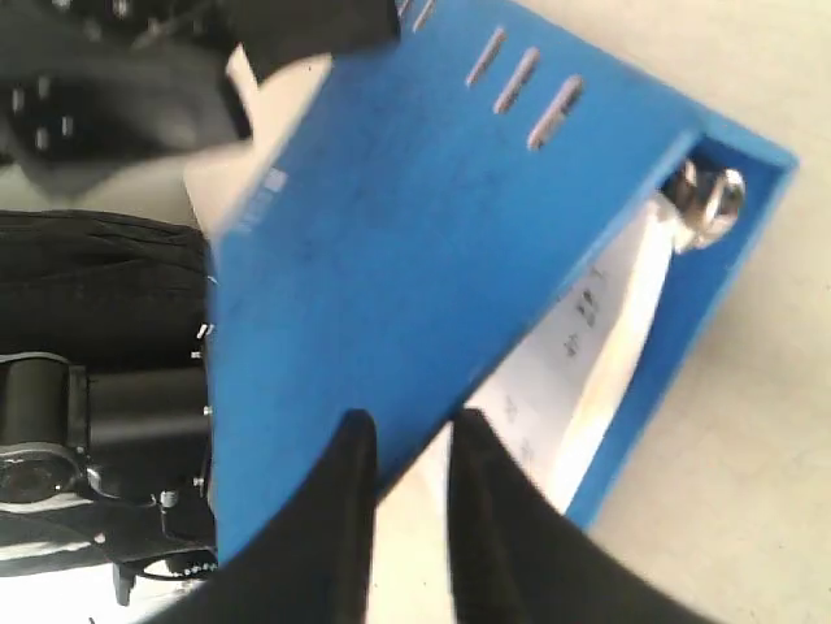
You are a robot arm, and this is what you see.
> Tell me whether the jaws would still fall short of the blue binder once pushed 0.074 m along their axis. Yes or no?
no
> Should the arm shift up or down, in the image from its camera, to be aimed at the blue binder?
up
